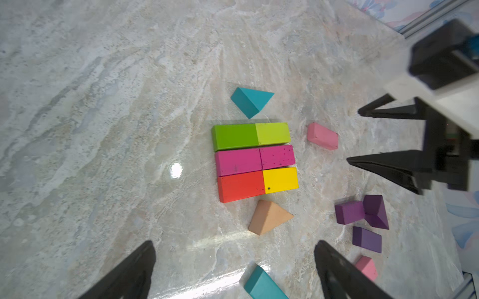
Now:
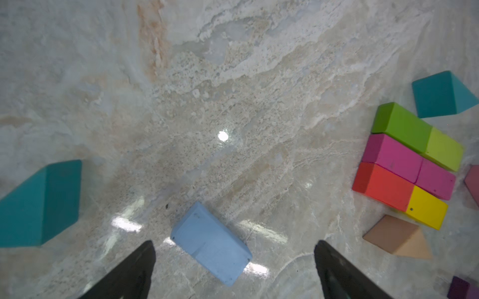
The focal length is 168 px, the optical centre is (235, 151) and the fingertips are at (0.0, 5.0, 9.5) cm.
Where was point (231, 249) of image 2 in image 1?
out of view
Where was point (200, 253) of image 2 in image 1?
out of view
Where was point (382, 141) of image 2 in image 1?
[219, 158]
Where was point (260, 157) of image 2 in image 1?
[119, 232]
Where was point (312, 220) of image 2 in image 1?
[196, 247]
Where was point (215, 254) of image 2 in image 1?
out of view
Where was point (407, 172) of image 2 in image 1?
[251, 166]
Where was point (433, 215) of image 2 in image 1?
[289, 181]
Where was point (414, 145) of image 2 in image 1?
[247, 144]
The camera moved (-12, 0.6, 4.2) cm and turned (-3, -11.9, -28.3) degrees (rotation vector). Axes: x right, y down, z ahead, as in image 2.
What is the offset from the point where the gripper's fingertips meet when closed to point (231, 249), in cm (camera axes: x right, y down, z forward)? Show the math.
Match in image 1: out of view, so can't triangulate
Depth ≈ 12.9 cm
Right of the camera ≈ -0.3 cm
Down from the camera ≈ 7.0 cm
From the fingertips = (right, down, depth) - fingertips = (-0.3, 7.0, 12.9) - (0.0, 5.0, 9.5) = (-0.3, 2.0, 3.4) cm
Would the fingertips close on that exact spot? no
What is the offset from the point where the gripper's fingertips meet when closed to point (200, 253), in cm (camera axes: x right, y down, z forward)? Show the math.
Match in image 1: out of view, so can't triangulate
Depth ≈ 12.3 cm
Right of the camera ≈ -2.6 cm
Down from the camera ≈ 7.0 cm
From the fingertips = (right, down, depth) - fingertips = (-2.6, 7.0, 12.3) - (0.0, 5.0, 9.5) = (-2.6, 2.0, 2.8) cm
Would the fingertips close on that exact spot? no
